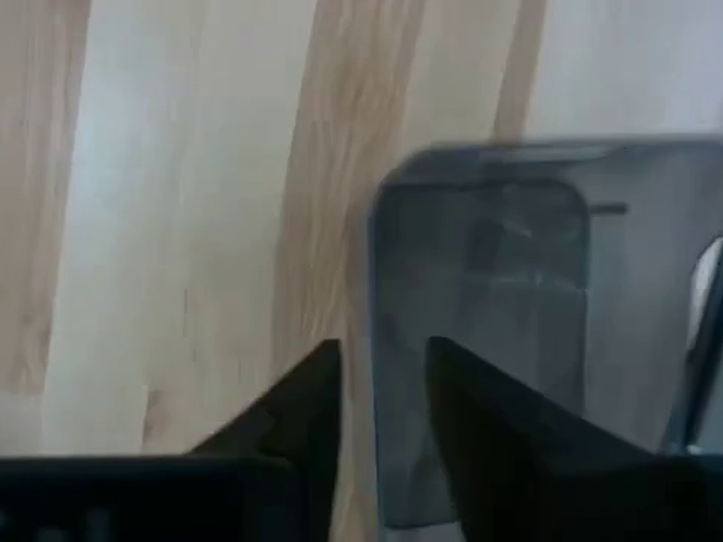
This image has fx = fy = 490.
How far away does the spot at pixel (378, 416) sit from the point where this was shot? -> 0.249m.
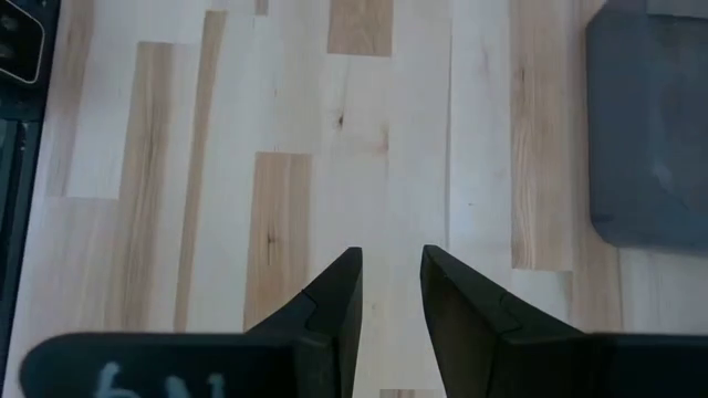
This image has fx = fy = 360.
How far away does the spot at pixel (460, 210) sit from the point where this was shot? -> 0.247m.
